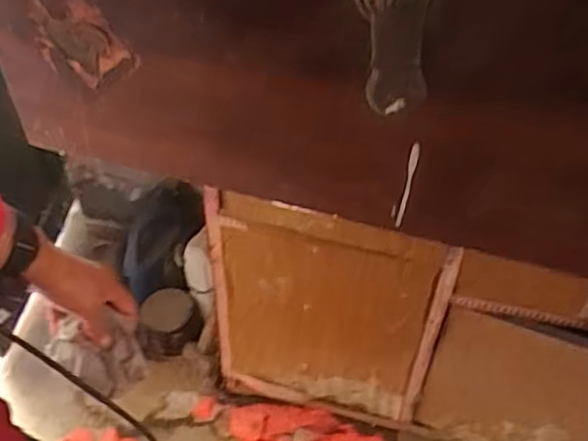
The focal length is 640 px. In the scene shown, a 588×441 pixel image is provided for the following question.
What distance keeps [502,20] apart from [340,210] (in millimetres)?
283

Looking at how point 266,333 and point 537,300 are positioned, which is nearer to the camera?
point 537,300

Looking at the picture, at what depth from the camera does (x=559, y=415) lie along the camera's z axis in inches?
43.33

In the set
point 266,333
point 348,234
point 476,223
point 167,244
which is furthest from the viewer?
point 167,244

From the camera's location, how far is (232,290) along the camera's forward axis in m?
1.145

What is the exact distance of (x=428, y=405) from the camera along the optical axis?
1.196m

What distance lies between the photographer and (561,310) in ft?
3.222

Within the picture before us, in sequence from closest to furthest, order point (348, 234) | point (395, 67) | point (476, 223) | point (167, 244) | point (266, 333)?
point (395, 67)
point (476, 223)
point (348, 234)
point (266, 333)
point (167, 244)

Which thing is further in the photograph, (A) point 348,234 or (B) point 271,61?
(A) point 348,234

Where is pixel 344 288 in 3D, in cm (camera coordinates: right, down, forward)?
(8.2, 11.3, 105.4)

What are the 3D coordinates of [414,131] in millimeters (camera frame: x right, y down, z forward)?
(119, -88, 643)

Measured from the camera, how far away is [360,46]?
0.595 m

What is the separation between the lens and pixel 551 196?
0.667m

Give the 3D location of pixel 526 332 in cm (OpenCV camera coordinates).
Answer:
(37.1, 18.1, 103.1)

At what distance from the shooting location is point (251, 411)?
134.8 cm

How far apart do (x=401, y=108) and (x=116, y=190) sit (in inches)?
46.67

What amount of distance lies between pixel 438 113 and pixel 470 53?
0.215 ft

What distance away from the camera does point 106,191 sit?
1678 millimetres

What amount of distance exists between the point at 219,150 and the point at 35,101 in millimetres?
258

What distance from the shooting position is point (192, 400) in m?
1.386

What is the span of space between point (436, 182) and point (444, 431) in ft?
2.330

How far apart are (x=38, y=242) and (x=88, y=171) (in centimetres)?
116.2

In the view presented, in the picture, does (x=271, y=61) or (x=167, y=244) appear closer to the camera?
(x=271, y=61)
